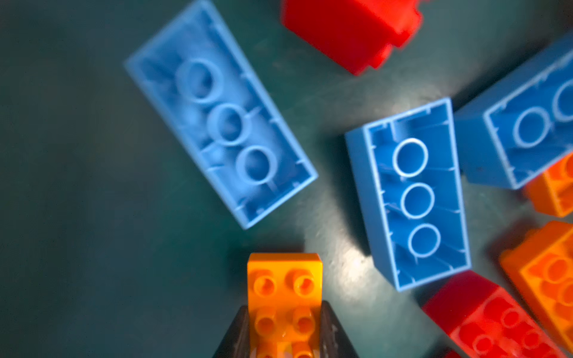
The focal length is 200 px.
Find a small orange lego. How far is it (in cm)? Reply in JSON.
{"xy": [285, 276], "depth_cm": 7.9}
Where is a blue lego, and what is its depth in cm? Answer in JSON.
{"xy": [194, 75], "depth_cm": 7.1}
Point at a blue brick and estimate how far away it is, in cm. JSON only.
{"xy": [514, 126], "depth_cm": 7.7}
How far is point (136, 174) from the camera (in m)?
0.092
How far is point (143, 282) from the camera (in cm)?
10.1
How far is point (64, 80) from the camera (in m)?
0.084
